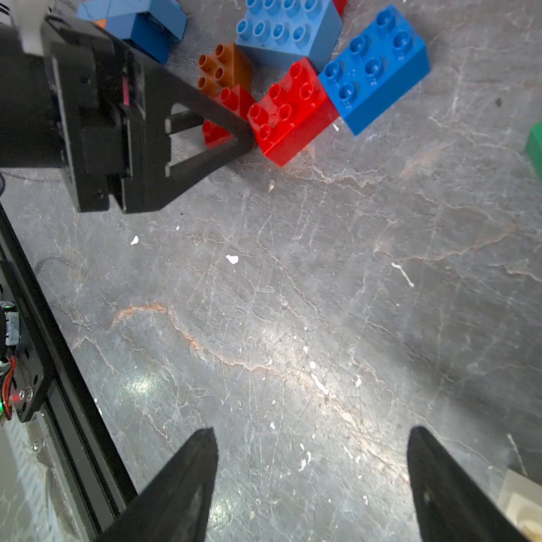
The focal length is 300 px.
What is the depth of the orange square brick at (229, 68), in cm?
21.1
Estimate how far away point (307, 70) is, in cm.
17.3
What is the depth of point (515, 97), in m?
0.139
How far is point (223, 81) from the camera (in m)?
0.203
